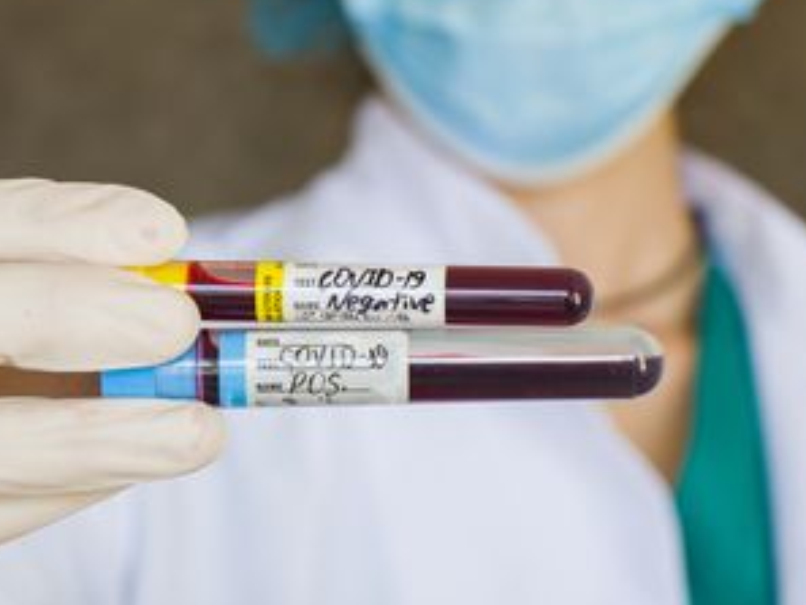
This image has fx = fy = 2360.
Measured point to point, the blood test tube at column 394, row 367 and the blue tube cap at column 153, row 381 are 2.1 in apart.
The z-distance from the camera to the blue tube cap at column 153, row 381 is 19.2 in.
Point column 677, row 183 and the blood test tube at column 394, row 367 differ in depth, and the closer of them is the blood test tube at column 394, row 367.
